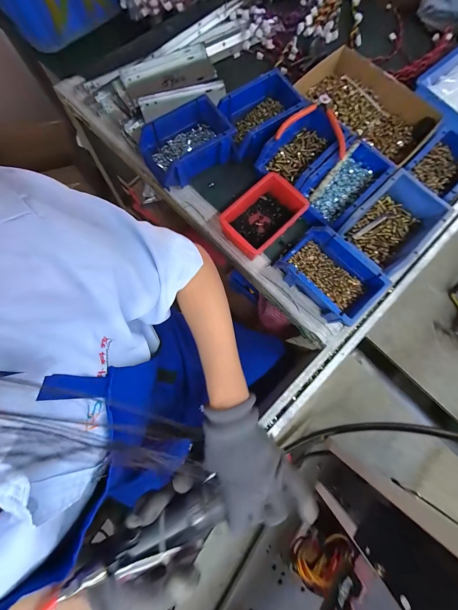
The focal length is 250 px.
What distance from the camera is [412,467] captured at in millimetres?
425

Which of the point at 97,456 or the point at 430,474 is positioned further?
the point at 430,474

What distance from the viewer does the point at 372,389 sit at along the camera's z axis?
0.471m

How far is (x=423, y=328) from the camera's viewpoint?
491 millimetres

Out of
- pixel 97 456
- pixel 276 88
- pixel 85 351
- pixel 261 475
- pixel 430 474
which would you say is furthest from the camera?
pixel 276 88

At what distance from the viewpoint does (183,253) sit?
29.6 centimetres

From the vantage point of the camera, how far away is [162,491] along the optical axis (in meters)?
0.300

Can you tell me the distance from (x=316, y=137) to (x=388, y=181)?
0.174 m

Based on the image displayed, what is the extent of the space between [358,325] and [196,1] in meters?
0.811

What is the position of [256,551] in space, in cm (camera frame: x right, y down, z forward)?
(4.4, 39.0, 39.7)

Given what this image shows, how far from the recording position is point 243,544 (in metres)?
0.406

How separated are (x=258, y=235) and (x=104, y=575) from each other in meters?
0.505

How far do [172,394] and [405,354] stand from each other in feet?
1.479

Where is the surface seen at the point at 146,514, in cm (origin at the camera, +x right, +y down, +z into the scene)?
(-8.9, 22.7, 27.2)

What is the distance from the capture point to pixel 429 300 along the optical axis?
503 mm

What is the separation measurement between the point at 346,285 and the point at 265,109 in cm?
39.6

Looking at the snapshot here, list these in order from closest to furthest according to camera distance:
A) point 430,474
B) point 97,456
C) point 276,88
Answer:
point 97,456 < point 430,474 < point 276,88

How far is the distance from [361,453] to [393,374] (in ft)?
0.521

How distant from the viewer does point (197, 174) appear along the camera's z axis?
500 mm

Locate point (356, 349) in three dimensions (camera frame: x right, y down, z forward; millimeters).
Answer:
(250, 88, 493)

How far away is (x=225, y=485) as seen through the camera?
272 millimetres

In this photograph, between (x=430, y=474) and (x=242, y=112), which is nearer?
(x=430, y=474)

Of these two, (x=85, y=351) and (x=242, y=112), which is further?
(x=242, y=112)
